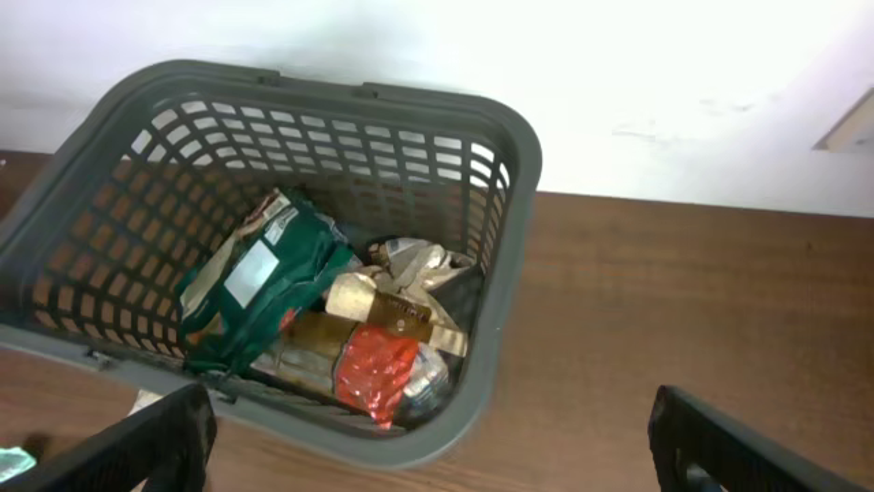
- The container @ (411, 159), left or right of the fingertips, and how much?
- 25 millimetres left
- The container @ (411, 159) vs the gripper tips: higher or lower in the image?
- higher
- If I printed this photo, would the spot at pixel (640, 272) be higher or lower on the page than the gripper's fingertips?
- higher
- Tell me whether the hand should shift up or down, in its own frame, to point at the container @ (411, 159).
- down
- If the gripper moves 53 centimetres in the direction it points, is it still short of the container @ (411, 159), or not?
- nope
